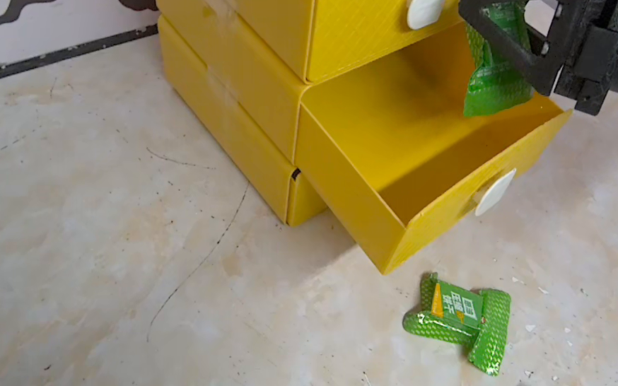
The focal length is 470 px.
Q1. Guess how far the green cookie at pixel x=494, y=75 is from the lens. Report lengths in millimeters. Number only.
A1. 300

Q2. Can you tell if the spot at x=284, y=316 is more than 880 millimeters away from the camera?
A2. no

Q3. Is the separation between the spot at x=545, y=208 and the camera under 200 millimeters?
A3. no

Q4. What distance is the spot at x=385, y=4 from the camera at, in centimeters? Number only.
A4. 29.1

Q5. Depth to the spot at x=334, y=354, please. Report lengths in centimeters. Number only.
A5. 35.6

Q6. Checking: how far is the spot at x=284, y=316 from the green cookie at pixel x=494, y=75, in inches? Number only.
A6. 8.9

